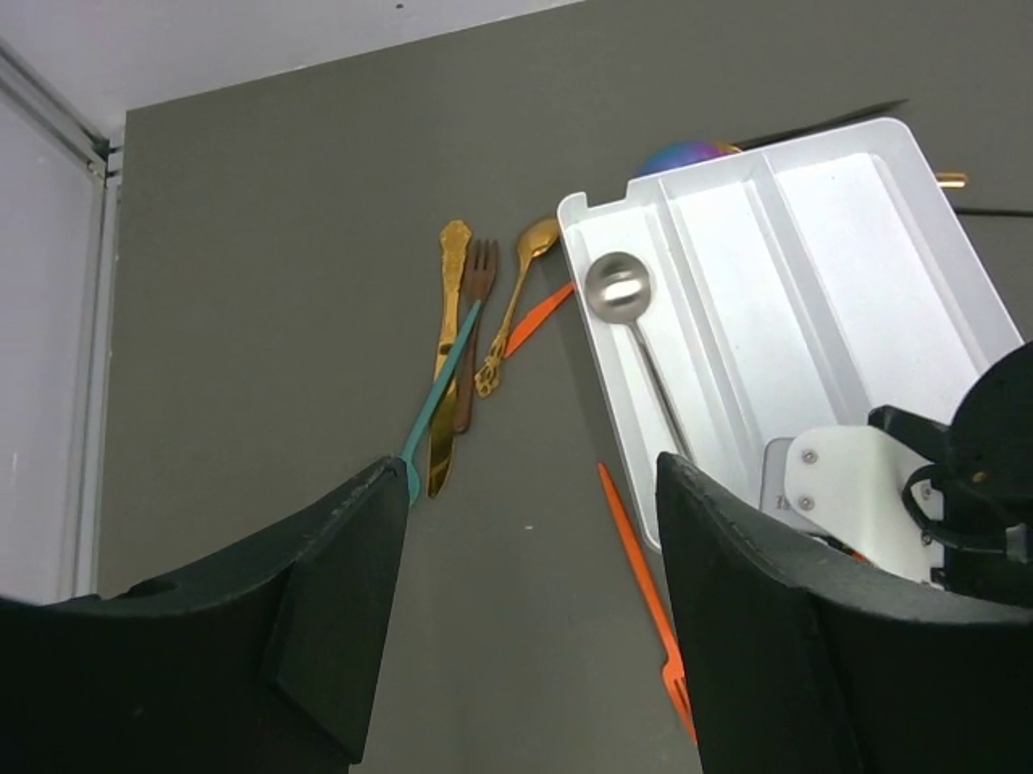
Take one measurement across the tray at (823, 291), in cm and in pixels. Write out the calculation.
Physical span: about 27.5 cm
Edges: (599, 375), (983, 269)
Span in pixels = sqrt((983 - 599)^2 + (375 - 269)^2) = 398 px
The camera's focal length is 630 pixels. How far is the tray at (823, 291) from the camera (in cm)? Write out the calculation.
Distance = focal length * physical span / span in pixels = 630 * 27.5 / 398 = 43.5 cm
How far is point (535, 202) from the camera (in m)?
0.52
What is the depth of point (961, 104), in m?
0.51
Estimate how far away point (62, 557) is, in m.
0.51
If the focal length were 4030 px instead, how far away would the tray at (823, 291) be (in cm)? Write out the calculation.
Distance = focal length * physical span / span in pixels = 4030 * 27.5 / 398 = 278.5 cm
